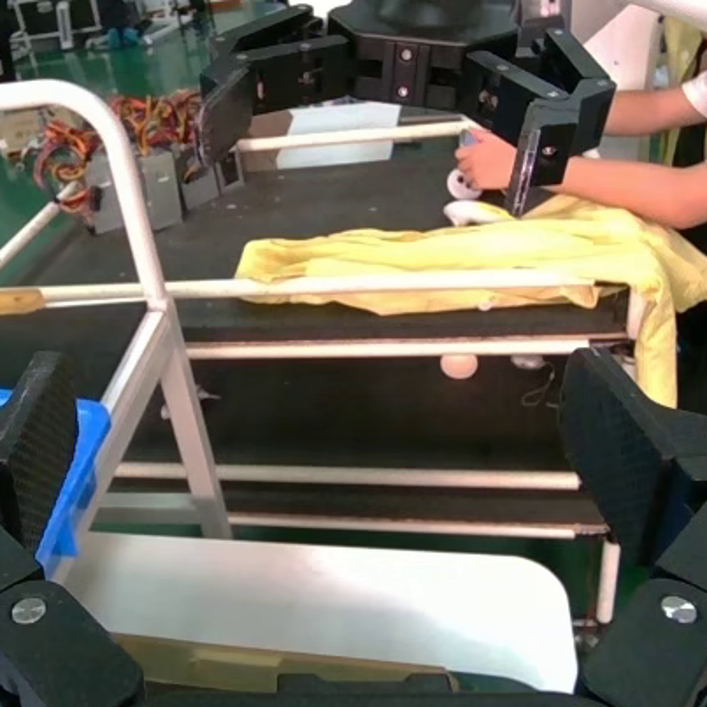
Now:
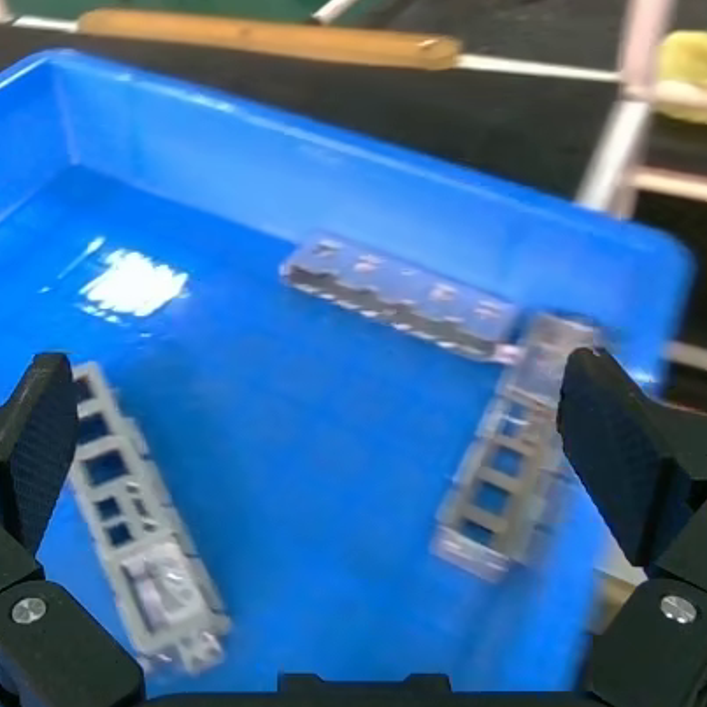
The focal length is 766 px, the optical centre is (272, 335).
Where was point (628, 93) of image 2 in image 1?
[151, 307]
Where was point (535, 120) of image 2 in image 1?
[88, 337]
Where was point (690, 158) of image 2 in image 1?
[270, 330]
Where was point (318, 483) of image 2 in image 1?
out of view
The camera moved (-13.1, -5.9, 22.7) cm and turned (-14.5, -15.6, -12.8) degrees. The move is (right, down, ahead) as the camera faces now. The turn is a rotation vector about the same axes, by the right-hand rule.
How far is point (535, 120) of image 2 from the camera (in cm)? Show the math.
Match in image 1: (88, 337)
Lens distortion: small
Without the rotation = (88, 337) rotated by (14.5, 15.6, 12.8) degrees = (323, 124)
Disparity in x = 323 - 535 = -212 px
Pixels from centre = 323 - 272 = 51 px
Depth = (focal length * move right - pixels from centre * move ahead) / disparity = (766 * (-13.1) - 51 * 22.7) / (-212) = (-10034.6 - 1157.7) / (-212) = -11192.3 / (-212) = 52.8 cm
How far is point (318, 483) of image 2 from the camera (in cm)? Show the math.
Match in image 1: out of view, so can't triangulate
Depth: about 33.6 cm
